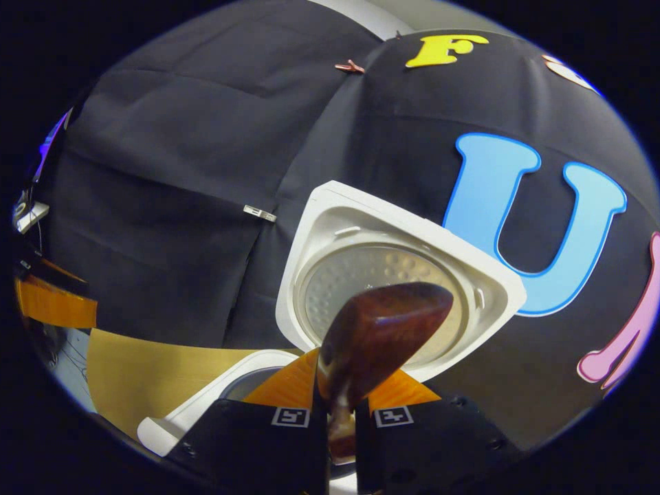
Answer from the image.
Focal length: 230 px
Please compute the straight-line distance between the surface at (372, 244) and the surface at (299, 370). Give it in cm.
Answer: 12.7 cm
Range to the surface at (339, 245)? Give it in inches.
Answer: 7.7 in
